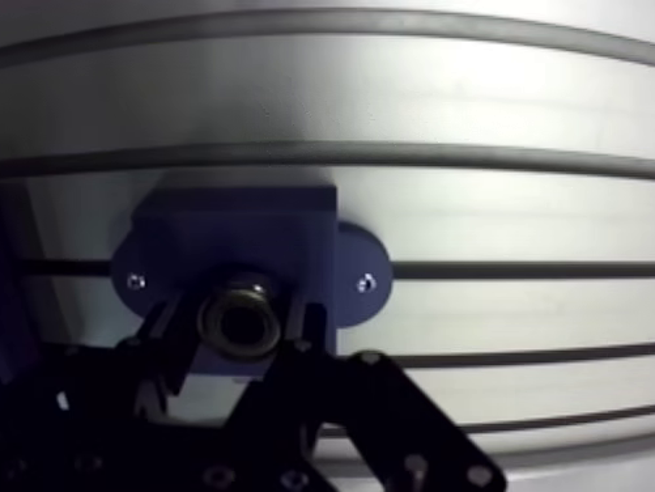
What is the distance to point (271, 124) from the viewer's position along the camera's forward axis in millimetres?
181

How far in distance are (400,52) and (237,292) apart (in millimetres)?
102

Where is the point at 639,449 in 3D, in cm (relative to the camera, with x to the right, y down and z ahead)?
(20.1, 12.9, 25.7)

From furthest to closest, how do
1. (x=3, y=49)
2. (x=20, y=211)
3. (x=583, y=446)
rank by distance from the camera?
(x=583, y=446) > (x=20, y=211) > (x=3, y=49)

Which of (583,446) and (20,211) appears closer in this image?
(20,211)

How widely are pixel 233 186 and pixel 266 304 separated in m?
0.05

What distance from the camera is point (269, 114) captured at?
0.589 ft

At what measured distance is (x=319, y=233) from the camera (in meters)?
0.18

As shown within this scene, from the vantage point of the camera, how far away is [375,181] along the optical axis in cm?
19.1

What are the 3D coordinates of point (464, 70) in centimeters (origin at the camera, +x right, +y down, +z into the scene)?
(5.0, -6.4, 17.0)

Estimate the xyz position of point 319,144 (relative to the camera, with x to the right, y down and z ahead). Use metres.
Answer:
(-0.003, -0.039, 0.189)

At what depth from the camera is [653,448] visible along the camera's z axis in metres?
0.26

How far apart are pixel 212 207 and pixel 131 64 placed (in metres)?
0.06

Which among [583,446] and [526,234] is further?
[583,446]

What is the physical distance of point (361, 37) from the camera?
0.17 meters

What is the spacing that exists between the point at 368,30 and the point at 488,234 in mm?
95

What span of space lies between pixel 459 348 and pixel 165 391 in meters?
0.14

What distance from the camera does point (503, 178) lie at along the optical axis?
18.9 cm

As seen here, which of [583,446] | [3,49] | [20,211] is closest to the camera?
[3,49]

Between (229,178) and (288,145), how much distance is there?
2.6 centimetres

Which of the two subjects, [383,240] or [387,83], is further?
[383,240]

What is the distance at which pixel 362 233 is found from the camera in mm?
196

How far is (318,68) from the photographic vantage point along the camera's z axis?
0.17 m
